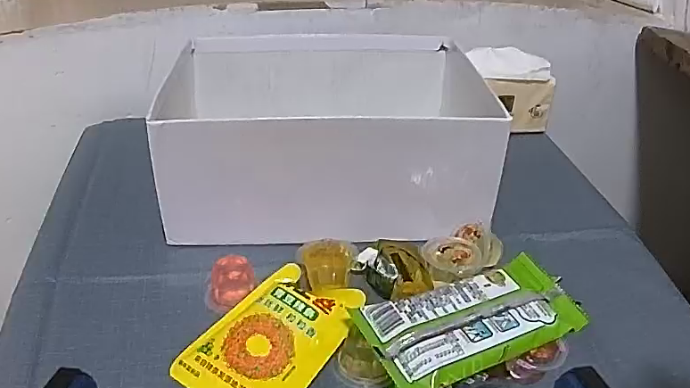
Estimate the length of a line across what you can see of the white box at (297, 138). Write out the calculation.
Real span ~ 27.9 cm
Endpoints: (149, 143), (508, 132)
Span in pixels = sqrt((508 - 149)**2 + (143 - 132)**2) = 359 px
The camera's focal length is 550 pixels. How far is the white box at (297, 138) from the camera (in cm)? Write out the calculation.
Distance = focal length * real span / span in pixels = 550 * 27.9 / 359 = 42.7 cm
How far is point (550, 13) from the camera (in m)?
0.72
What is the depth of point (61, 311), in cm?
39.0
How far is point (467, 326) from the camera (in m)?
0.34
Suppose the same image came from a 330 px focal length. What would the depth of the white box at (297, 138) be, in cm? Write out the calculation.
Distance = focal length * real span / span in pixels = 330 * 27.9 / 359 = 25.6 cm
